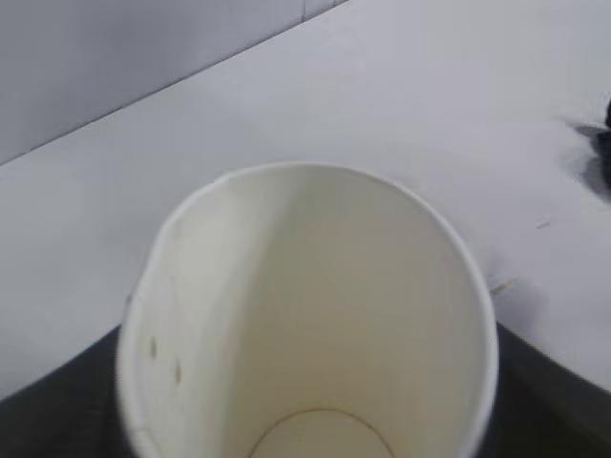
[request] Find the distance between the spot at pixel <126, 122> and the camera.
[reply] ~34.3 centimetres.
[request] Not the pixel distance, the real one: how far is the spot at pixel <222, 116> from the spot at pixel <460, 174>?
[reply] ~17.3 centimetres.
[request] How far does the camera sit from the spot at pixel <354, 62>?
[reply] ~40.0 centimetres.
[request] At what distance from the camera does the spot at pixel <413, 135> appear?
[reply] ~36.0 centimetres.
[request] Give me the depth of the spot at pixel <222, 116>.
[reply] ~35.5 centimetres.
